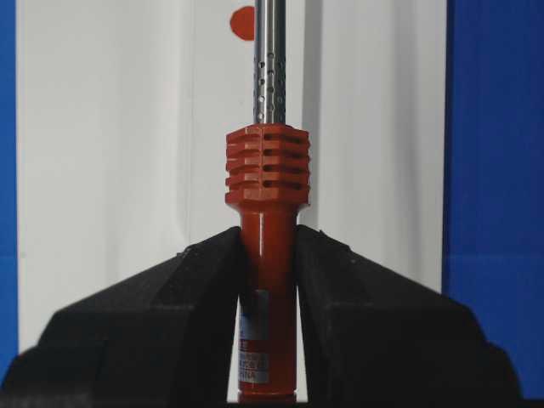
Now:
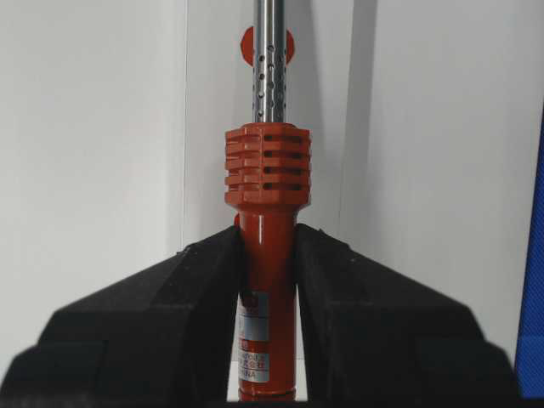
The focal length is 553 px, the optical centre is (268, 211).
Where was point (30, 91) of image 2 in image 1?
[82, 48]
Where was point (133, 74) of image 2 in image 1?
[157, 37]
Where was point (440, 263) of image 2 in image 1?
[387, 183]
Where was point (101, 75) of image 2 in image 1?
[134, 37]
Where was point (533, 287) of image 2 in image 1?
[460, 204]
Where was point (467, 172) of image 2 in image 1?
[403, 112]
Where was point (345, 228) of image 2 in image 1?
[314, 153]
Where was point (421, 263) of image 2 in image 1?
[372, 182]
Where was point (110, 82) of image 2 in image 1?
[141, 42]
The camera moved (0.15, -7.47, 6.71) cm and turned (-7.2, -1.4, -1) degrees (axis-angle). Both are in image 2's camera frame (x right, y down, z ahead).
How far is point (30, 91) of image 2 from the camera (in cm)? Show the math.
In image 1: (82, 48)
Lens distortion: small
Corrected for the turn = (82, 48) rotated by (7.2, 1.4, 1) degrees = (92, -32)
Parallax in y = -32 − 91 = -123 px
Pixels from centre = -32 − 211 = -243 px
Depth = (focal length × move down − pixels from centre × move ahead) ÷ parallax = (553 × (-7.47) − (-243) × 6.71) ÷ (-123) = (-4130.91 − (-1630.53)) ÷ (-123) = -2500.38 ÷ (-123) = 20.3 cm
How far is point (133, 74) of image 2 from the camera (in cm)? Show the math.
In image 1: (157, 37)
Lens distortion: small
Corrected for the turn = (157, 37) rotated by (7.2, 1.4, 1) degrees = (170, -44)
Parallax in y = -44 − 74 = -118 px
Pixels from centre = -44 − 211 = -255 px
Depth = (focal length × move down − pixels from centre × move ahead) ÷ parallax = (553 × (-7.47) − (-255) × 6.71) ÷ (-118) = (-4130.91 − (-1711.05)) ÷ (-118) = -2419.86 ÷ (-118) = 20.5 cm
